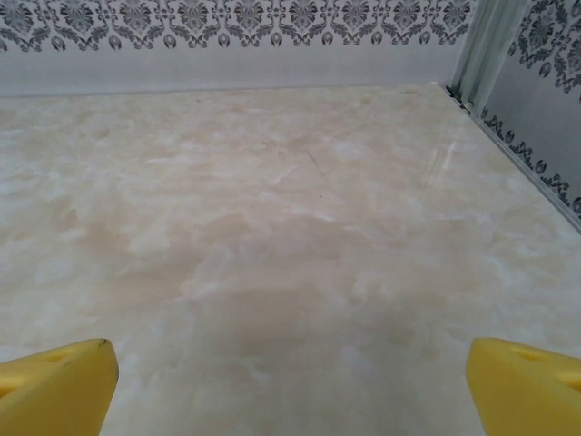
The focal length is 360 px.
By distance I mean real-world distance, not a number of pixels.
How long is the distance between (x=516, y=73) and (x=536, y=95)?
4.4cm

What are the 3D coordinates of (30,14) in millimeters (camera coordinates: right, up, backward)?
(-268, 213, -364)

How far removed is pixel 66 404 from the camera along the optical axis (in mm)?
75

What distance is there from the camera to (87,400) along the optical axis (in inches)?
3.24

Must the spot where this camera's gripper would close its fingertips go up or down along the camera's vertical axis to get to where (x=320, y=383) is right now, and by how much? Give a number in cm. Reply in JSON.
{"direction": "down", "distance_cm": 4.5}

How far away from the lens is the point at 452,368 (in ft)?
0.602

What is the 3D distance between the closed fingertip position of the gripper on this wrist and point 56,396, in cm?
5.3

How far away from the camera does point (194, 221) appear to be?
0.837 ft

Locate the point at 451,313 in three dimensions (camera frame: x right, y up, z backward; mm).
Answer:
(93, -53, -206)

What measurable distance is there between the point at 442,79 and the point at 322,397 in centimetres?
43.7

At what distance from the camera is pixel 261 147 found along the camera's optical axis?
32.3 cm

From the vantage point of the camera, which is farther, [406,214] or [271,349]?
[406,214]

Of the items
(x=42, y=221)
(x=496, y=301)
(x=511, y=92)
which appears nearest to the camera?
(x=496, y=301)

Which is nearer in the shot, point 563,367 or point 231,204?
point 563,367

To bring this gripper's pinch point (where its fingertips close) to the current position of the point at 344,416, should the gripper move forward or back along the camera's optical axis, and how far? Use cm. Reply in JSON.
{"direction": "forward", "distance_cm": 7.3}

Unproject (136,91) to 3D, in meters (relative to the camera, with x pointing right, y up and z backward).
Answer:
(-0.185, 0.157, -0.426)

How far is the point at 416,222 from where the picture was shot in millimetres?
259

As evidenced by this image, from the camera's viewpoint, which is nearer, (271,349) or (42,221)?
(271,349)

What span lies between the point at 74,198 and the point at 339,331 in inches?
8.62

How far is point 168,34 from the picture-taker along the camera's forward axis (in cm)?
39.2

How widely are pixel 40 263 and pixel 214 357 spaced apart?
134mm

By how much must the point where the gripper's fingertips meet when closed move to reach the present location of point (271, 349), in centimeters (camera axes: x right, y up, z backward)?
(-1.1, -3.2, -9.6)

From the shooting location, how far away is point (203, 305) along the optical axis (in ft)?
0.678

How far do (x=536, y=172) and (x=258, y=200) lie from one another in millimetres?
308

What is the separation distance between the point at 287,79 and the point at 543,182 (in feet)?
1.011

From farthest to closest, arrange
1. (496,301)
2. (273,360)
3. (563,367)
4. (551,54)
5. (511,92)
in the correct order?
(511,92)
(551,54)
(496,301)
(273,360)
(563,367)

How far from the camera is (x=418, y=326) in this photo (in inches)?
7.87
